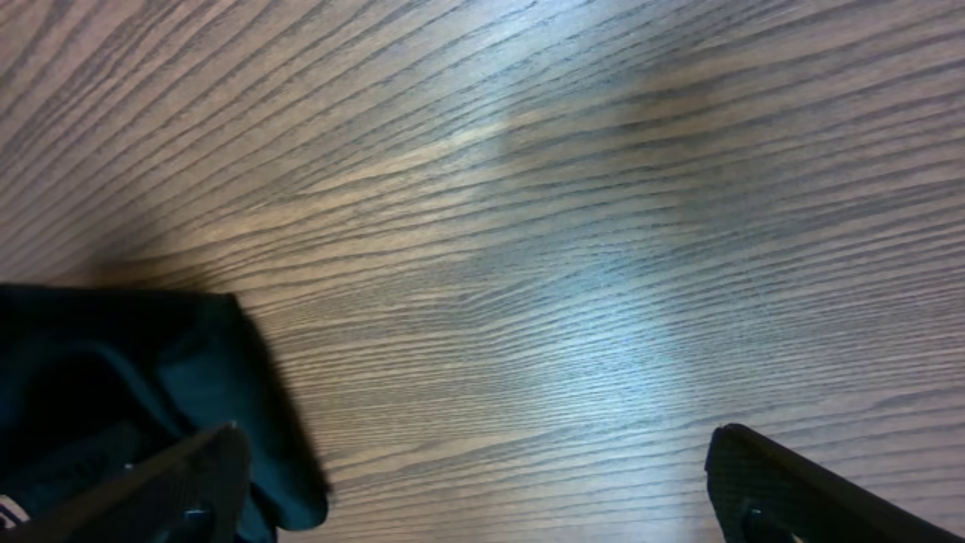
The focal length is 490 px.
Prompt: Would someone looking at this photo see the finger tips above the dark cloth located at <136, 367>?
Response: no

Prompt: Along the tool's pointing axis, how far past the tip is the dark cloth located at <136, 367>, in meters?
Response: around 0.133 meters

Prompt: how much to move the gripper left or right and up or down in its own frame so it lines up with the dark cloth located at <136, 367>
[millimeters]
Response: 177 millimeters left, 78 millimeters down

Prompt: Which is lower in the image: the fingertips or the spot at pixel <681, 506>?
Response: the spot at pixel <681, 506>

